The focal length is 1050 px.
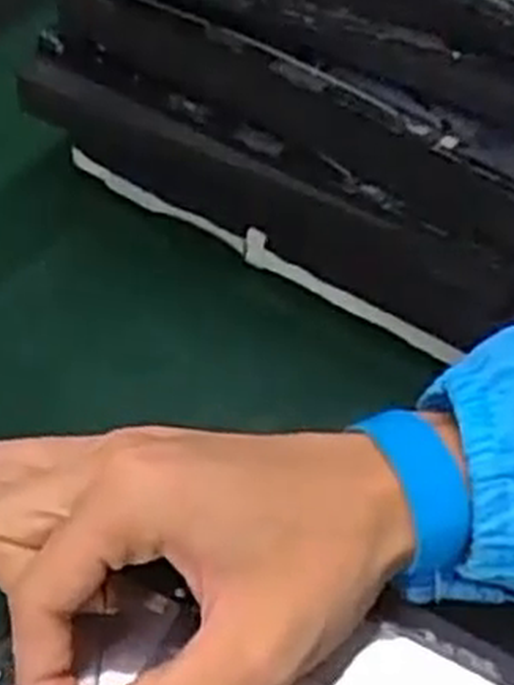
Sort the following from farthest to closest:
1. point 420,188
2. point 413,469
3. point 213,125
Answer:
point 213,125 → point 420,188 → point 413,469

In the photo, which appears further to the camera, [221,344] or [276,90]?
[221,344]

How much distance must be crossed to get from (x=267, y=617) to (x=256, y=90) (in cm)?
21.4

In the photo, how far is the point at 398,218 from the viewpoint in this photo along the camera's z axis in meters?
0.405

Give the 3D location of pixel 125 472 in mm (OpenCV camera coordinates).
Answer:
(-39, 39, 309)

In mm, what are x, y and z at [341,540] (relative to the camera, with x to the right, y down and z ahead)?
(25, 60, 319)

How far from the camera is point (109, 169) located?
50.4 cm

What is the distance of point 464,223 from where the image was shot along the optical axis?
392 mm

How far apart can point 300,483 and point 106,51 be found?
232 mm

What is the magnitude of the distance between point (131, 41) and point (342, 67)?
0.099 meters

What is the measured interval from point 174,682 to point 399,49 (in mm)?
244

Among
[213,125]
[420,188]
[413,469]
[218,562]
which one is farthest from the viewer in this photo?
[213,125]

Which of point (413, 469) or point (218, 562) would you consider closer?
point (218, 562)

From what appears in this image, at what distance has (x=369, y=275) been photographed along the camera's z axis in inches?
17.31

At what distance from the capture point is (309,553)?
12.36 inches

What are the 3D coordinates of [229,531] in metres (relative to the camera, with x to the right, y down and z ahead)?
(-0.008, 0.056, 0.310)

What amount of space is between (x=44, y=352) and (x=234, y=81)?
0.474 ft

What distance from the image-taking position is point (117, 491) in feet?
1.007

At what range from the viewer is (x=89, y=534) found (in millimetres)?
305

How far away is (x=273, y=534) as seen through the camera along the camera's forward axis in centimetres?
31.4

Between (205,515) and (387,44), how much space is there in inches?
7.82

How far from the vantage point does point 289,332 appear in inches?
18.72

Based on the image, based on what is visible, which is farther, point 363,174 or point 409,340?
point 409,340
